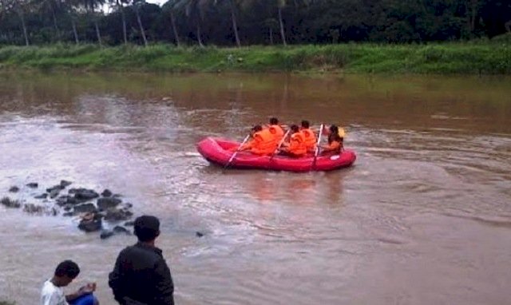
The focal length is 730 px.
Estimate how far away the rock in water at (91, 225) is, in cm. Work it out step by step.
Edges: (77, 226), (102, 225)
True span ≈ 36.3 cm
Apparent span = sqrt((102 - 77)^2 + (226 - 225)^2) = 25 px
Distance from the camera = focal length * true span / apparent span = 730 * 36.3 / 25 = 1060.0 cm
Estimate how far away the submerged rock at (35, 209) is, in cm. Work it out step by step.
Edges: (23, 206), (44, 211)
True span ≈ 35.3 cm
Apparent span = sqrt((44 - 23)^2 + (211 - 206)^2) = 22 px
Distance from the camera = focal length * true span / apparent span = 730 * 35.3 / 22 = 1171.3 cm
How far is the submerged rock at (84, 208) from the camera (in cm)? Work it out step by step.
Edges: (73, 209), (96, 207)
True span ≈ 36.8 cm
Apparent span = sqrt((96 - 73)^2 + (209 - 207)^2) = 23 px
Distance from the camera = focal length * true span / apparent span = 730 * 36.8 / 23 = 1168.0 cm
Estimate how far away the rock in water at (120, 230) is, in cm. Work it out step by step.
Edges: (112, 229), (130, 232)
True span ≈ 26.8 cm
Apparent span = sqrt((130 - 112)^2 + (232 - 229)^2) = 18 px
Distance from the camera = focal length * true span / apparent span = 730 * 26.8 / 18 = 1086.9 cm
